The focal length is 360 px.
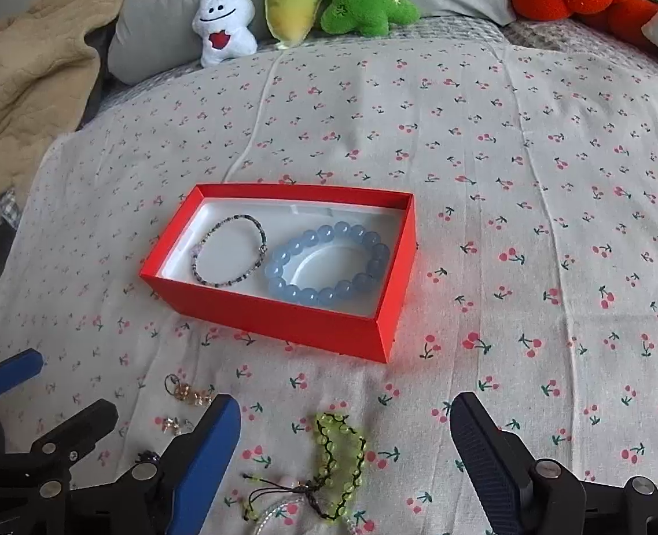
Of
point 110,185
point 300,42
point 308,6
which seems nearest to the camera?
point 110,185

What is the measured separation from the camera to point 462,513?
145 mm

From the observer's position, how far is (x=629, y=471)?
0.125 meters

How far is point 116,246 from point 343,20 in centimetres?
49.1

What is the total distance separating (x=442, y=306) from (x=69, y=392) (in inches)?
12.72

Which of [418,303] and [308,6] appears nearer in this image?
[418,303]

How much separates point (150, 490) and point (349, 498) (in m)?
0.137

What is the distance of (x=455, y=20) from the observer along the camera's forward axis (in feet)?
1.778

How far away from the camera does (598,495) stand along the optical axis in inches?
2.09

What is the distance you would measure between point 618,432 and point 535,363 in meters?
0.073

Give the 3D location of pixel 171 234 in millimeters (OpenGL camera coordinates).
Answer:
(-122, 27, -257)

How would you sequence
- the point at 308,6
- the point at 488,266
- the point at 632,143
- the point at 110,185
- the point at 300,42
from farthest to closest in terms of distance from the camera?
the point at 300,42 → the point at 308,6 → the point at 110,185 → the point at 632,143 → the point at 488,266

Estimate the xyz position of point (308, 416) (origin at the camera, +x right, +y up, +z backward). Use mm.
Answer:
(-13, -89, -201)

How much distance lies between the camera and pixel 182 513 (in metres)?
0.061

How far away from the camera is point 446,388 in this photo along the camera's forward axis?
188mm

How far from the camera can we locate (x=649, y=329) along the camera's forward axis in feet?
0.555

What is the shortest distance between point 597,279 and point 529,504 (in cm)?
21.2

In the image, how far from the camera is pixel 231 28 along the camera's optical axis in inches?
20.68

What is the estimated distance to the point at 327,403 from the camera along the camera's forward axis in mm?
203

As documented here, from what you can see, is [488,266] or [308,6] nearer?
[488,266]

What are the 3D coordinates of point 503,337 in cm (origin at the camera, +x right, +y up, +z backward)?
(10.8, -4.1, -19.9)

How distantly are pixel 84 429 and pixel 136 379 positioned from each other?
4.76 inches

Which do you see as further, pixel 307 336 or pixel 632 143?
pixel 632 143
